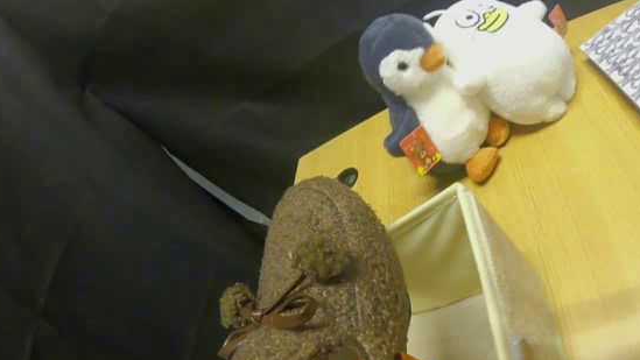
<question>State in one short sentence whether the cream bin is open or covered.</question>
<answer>The cream bin is open at the top.</answer>
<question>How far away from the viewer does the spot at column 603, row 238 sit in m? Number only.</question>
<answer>0.287</answer>
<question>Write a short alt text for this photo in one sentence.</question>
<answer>A fuzzy brown item with a ribbon and pom-poms is seen near a cream bin and two plush toys on a wooden table.</answer>
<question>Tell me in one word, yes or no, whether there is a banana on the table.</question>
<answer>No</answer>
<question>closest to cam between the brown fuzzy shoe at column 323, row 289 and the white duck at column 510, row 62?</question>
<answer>brown fuzzy shoe</answer>
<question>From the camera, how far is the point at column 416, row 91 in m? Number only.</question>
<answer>0.397</answer>
